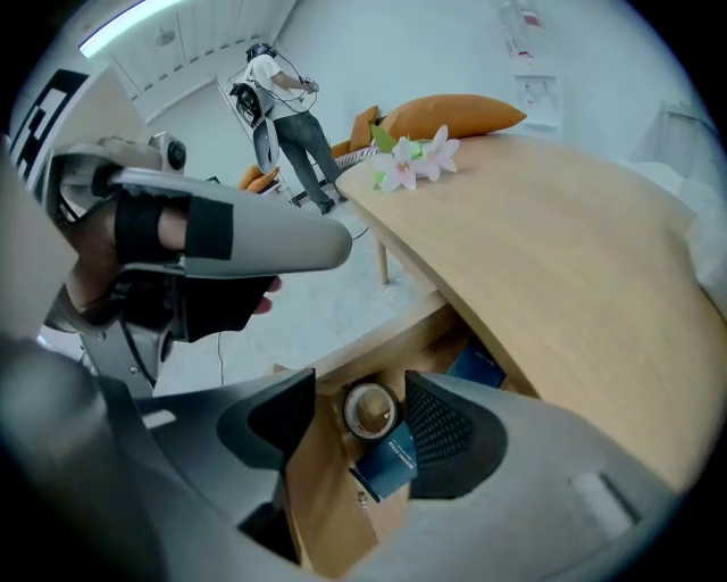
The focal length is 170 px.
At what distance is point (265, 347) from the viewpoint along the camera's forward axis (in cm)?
69.9

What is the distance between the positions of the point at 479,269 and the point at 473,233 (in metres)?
0.034

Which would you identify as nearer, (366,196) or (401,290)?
(366,196)

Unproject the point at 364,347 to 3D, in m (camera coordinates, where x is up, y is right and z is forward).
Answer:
(-0.046, 0.003, 0.130)

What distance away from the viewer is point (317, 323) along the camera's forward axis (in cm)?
69.2

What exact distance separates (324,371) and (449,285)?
11.3 cm

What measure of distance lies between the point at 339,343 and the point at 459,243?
22.43 inches

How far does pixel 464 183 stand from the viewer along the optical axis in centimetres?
14.7

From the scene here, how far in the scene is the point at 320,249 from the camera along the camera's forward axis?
0.078 metres

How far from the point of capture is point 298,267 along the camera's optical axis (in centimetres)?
7.4

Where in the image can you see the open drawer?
(315, 501)

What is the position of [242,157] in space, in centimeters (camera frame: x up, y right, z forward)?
(201.9, -181.7, 195.6)

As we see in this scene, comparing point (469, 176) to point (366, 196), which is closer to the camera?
point (469, 176)

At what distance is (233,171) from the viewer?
2020mm

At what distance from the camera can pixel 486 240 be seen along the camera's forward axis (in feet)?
0.297

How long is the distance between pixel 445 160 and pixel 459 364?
225 mm

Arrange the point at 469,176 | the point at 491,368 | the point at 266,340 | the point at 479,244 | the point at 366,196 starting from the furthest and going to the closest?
the point at 266,340, the point at 366,196, the point at 469,176, the point at 491,368, the point at 479,244

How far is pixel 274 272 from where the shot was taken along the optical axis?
0.070 metres
